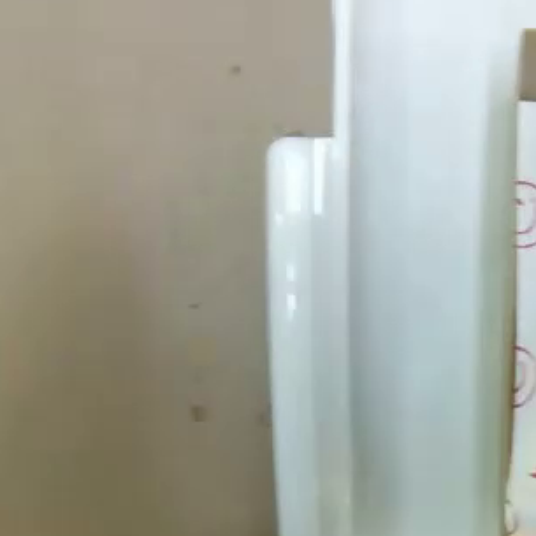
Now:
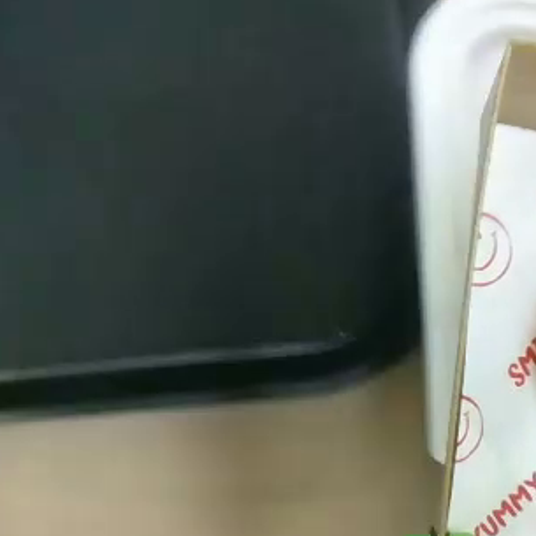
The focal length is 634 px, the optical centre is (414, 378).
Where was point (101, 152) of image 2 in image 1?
out of view
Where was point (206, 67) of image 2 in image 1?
out of view
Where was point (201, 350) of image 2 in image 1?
out of view
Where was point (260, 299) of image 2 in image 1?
out of view
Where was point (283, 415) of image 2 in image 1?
out of view
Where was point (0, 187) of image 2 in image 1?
out of view
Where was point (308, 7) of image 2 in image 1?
out of view
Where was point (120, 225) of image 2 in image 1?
out of view
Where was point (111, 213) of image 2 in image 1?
out of view
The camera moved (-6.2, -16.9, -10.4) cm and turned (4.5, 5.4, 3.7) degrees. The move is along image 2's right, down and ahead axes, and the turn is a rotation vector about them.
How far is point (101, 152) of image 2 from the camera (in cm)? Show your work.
Same point in image 1: out of view, so can't triangulate
Estimated depth ~ 20.8 cm
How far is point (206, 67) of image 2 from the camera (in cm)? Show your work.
Same point in image 1: out of view, so can't triangulate
Estimated depth ~ 21.3 cm
